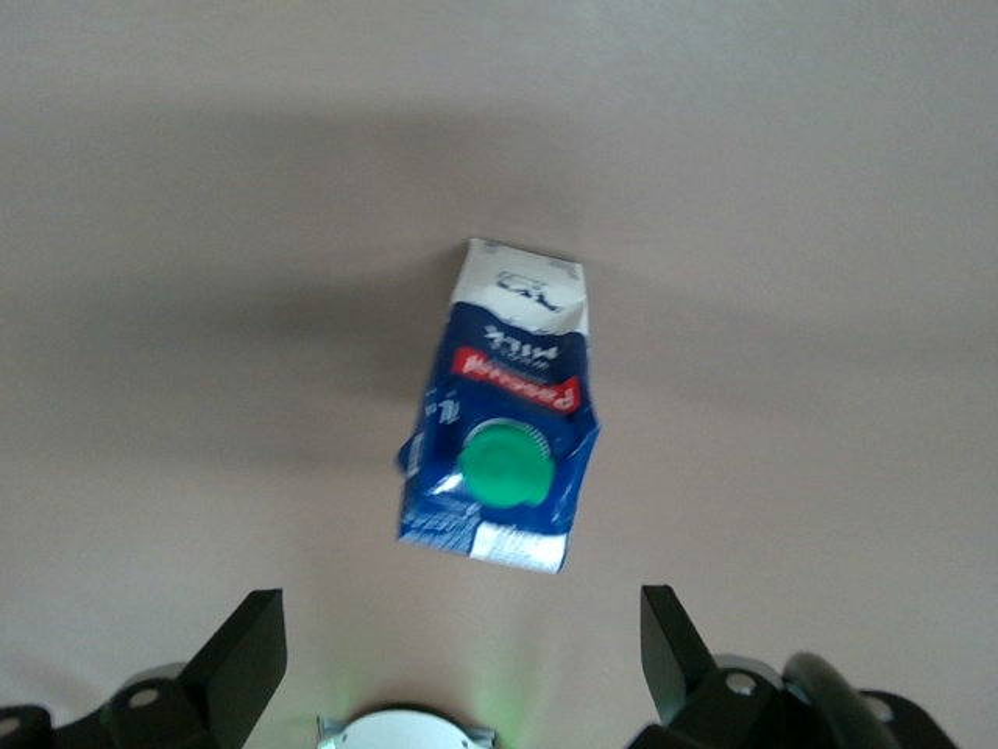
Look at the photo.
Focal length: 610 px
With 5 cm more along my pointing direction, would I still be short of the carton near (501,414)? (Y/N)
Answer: Y
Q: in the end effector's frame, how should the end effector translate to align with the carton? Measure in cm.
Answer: Right by 1.1 cm; up by 3.6 cm
